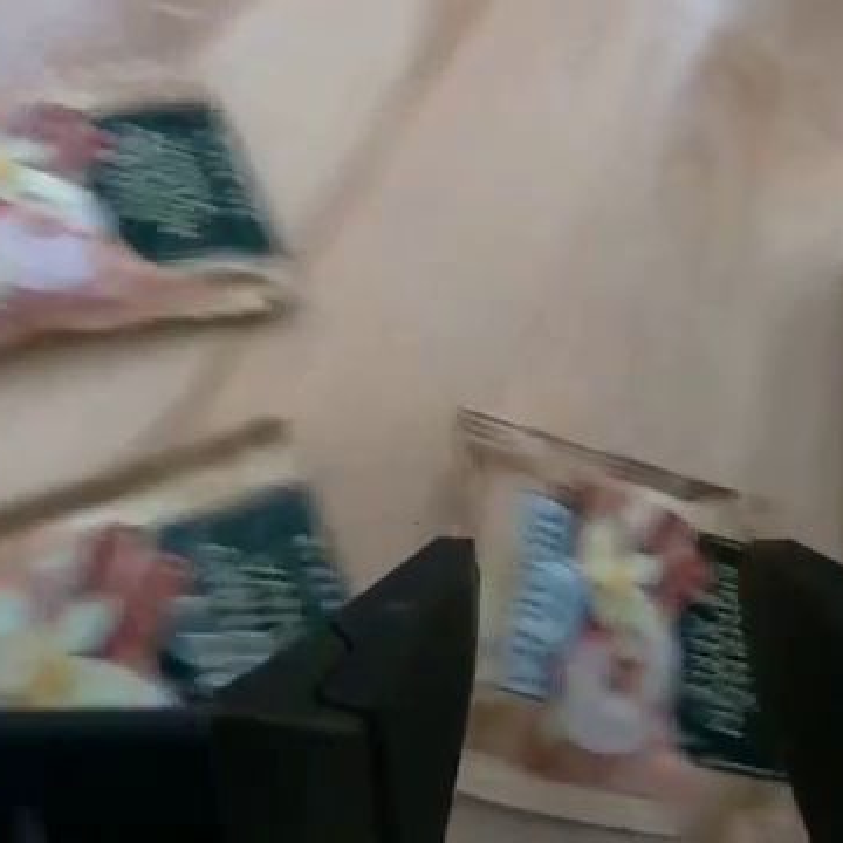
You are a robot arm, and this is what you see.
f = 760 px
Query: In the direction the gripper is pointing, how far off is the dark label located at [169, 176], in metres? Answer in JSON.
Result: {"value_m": 0.059}
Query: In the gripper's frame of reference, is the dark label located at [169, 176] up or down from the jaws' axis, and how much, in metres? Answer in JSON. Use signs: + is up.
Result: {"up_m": 0.050}
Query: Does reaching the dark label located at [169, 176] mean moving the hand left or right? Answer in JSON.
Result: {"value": "left"}
